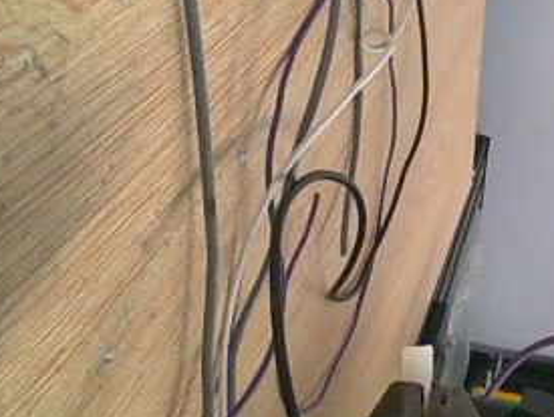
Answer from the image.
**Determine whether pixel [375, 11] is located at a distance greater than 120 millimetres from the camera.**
yes

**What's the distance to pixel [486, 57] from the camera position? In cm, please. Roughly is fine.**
67

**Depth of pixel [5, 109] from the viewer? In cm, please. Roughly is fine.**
13

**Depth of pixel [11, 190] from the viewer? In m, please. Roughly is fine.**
0.13

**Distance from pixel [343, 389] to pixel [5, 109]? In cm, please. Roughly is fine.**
26

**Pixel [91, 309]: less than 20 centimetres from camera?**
yes

